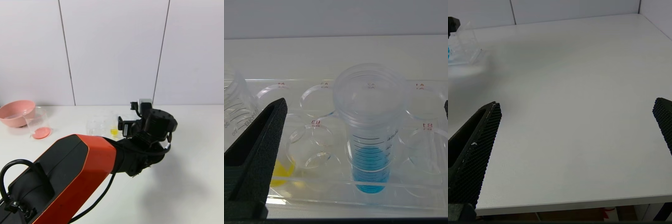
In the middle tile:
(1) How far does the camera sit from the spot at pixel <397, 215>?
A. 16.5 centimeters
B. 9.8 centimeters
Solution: A
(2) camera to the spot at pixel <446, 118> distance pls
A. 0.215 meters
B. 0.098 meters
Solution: A
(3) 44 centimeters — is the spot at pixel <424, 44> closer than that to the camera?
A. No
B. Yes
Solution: B
